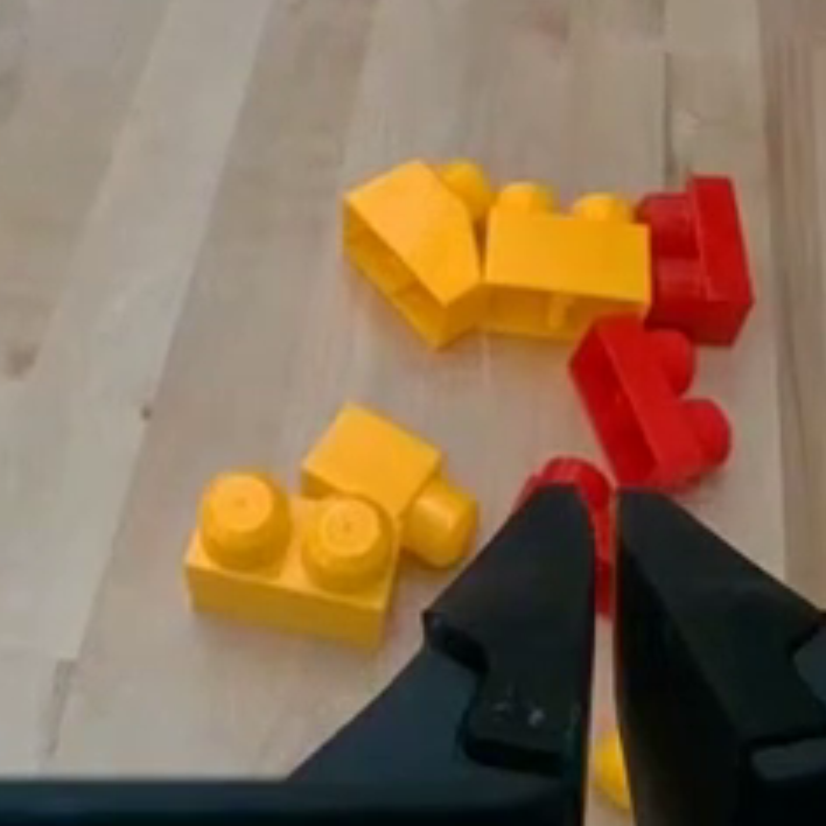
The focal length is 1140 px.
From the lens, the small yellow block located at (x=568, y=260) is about 17.0 inches away.
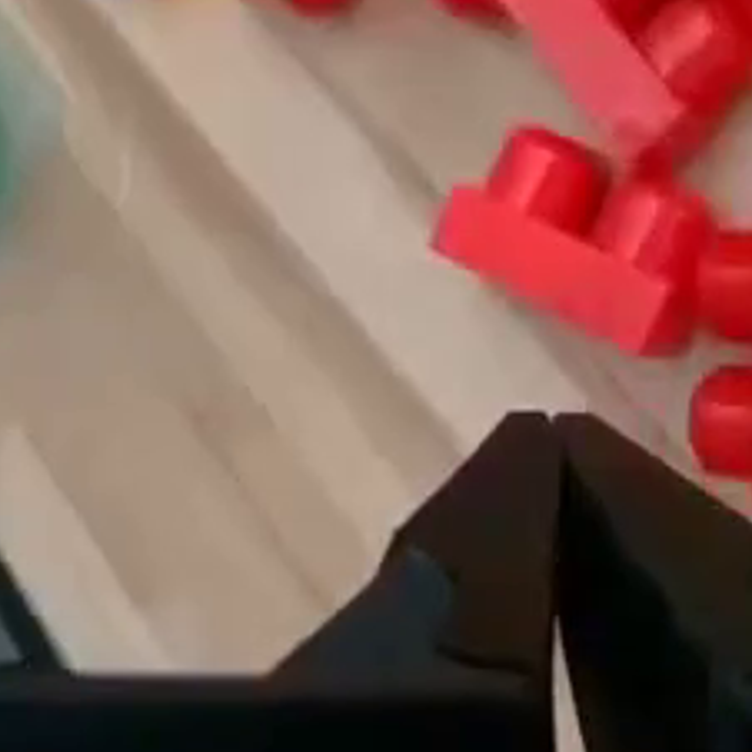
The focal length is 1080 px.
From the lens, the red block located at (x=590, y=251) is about 9.9 inches away.
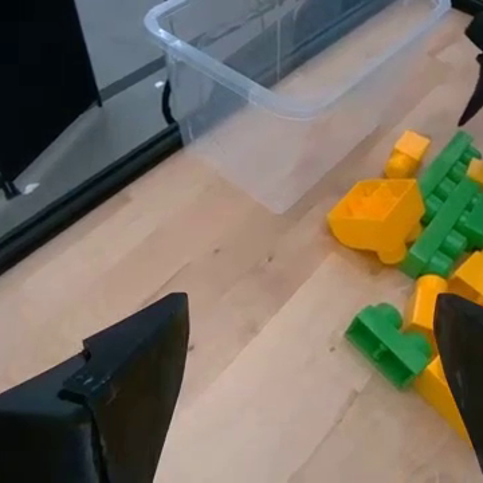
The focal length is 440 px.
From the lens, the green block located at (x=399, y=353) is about 13.0 inches away.
